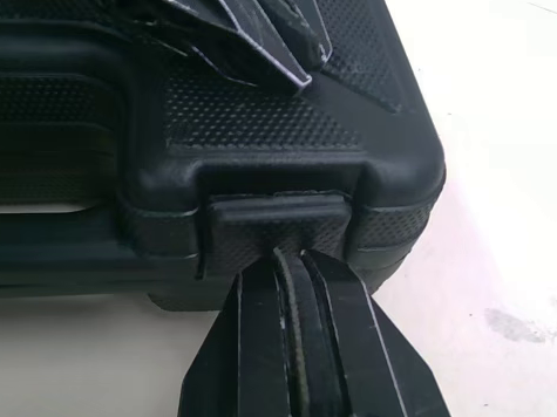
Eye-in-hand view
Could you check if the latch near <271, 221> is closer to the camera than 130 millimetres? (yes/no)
Yes.

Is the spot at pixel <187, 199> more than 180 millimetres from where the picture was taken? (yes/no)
No.

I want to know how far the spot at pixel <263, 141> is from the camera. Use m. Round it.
0.09 metres.

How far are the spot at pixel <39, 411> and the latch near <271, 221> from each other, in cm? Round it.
8 centimetres.

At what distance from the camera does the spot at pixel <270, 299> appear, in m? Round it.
0.07 metres.

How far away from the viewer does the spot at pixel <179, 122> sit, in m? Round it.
0.09 metres.

